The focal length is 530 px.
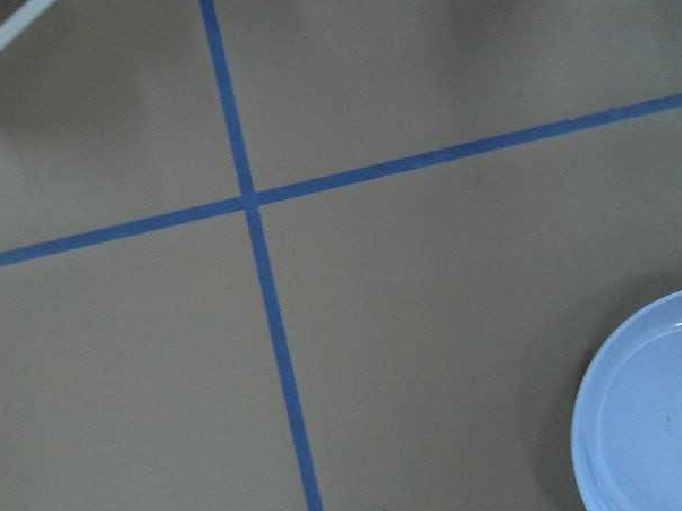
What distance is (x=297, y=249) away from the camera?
36.2cm

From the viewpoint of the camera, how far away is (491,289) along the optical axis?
361 millimetres

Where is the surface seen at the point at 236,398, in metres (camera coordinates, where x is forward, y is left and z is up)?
(0.355, 0.071, -0.096)

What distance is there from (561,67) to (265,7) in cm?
21.3

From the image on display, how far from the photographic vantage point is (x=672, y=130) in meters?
0.370

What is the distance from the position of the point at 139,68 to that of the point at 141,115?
3.3cm

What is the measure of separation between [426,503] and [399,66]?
300 millimetres

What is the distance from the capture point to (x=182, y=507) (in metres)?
0.350

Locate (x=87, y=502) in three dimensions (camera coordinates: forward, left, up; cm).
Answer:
(34.9, 16.9, -16.5)

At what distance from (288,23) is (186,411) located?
0.278 meters

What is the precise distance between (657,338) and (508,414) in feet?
0.371

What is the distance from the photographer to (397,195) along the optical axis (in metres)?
0.365

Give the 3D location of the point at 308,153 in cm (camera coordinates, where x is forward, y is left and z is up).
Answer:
(36.7, 2.2, 7.1)

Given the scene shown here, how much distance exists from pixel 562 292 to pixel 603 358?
0.164 ft

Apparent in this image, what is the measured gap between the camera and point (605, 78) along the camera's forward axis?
37.2 centimetres

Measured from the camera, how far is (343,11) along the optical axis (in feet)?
1.228

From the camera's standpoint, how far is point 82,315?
0.358m

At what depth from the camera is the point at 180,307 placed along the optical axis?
35.9cm
